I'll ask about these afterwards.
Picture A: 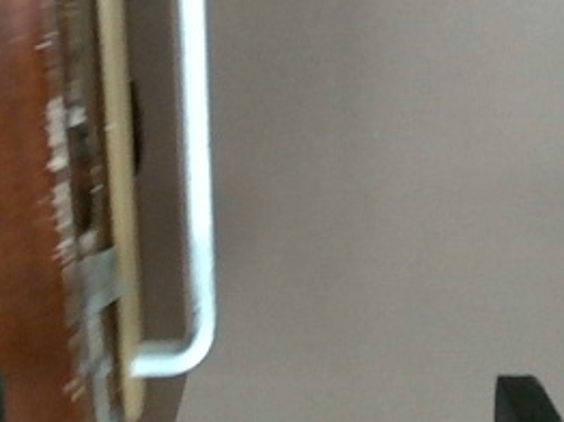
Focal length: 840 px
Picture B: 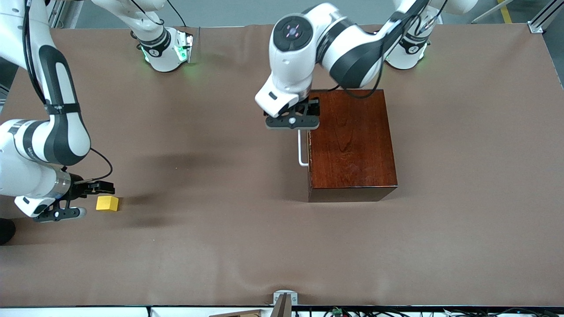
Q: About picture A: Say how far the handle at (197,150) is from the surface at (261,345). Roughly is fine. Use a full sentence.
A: Taking depth into account, the handle at (197,150) and the surface at (261,345) are 22 cm apart.
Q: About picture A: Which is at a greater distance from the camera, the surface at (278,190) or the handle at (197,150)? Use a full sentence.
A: As for the surface at (278,190) and the handle at (197,150), the farther away is the surface at (278,190).
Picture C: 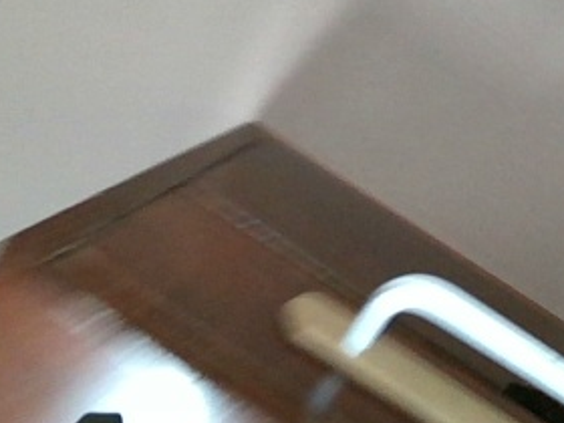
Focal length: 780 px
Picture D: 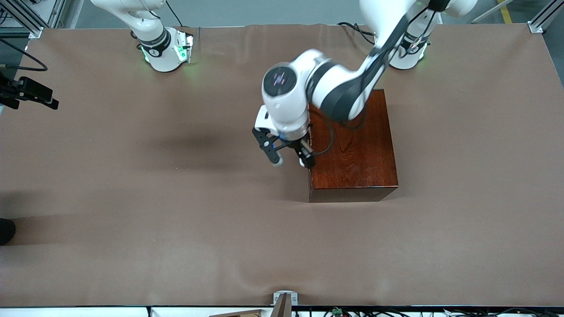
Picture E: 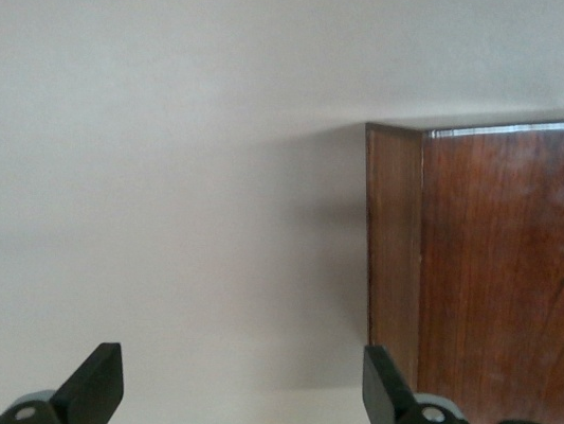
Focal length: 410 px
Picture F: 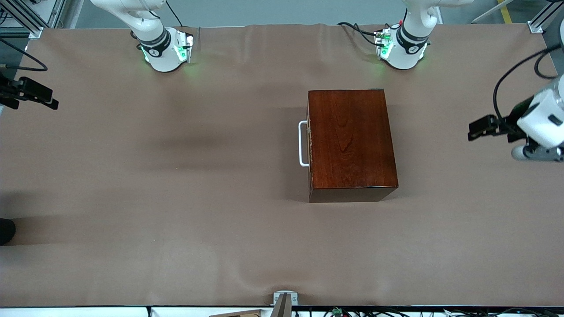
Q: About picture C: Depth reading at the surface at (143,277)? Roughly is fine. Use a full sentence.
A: Measured from the camera, the surface at (143,277) is 23 cm away.
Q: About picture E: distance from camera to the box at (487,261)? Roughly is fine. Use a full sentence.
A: The estimated depth of the box at (487,261) from the camera is 38 cm.
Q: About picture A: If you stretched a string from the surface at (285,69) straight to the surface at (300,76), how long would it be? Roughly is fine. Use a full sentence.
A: The actual distance between the surface at (285,69) and the surface at (300,76) is close to 1 cm.
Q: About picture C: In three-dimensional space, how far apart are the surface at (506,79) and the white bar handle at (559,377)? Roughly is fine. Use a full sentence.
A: distance from the surface at (506,79) to the white bar handle at (559,377) is roughly 17 cm
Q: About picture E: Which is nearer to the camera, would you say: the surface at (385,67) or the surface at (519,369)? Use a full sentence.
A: Of the two, the surface at (385,67) and the surface at (519,369), the one nearest the camera is the surface at (519,369).
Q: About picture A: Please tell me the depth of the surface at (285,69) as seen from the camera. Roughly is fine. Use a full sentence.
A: From the look of it, the surface at (285,69) is 44 cm from the camera.
